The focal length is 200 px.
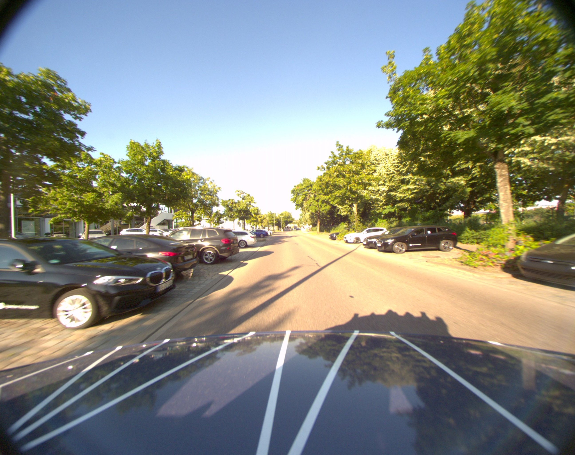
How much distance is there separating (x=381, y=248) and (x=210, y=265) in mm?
9813

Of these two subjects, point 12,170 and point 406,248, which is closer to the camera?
point 12,170

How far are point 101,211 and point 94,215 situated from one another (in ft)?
2.72

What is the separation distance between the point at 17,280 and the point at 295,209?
46.6 metres

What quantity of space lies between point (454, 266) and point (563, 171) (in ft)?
30.1

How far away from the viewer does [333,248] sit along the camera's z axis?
16131 millimetres

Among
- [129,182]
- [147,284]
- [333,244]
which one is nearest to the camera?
[147,284]

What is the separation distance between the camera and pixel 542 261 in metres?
4.89

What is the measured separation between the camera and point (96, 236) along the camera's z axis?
20.0m

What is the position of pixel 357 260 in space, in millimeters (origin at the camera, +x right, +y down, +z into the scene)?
(3546, 1555, 10427)

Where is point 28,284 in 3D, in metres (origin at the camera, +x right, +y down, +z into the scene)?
(-4.09, 0.86, 3.18)

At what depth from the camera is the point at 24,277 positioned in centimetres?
316

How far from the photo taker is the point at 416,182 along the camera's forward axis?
18.4 metres

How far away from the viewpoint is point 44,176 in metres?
7.47

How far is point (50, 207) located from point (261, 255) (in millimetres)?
13070

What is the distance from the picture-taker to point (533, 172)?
10916 mm

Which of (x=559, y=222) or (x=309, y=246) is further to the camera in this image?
(x=309, y=246)

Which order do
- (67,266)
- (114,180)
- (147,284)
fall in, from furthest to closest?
(114,180) > (67,266) > (147,284)

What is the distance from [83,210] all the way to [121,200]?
154 inches

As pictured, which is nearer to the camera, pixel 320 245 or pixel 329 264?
pixel 329 264

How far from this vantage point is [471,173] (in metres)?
16.5

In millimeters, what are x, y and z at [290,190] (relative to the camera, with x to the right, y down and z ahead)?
(549, -9265, 48367)

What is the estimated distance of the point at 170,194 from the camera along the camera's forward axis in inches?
552
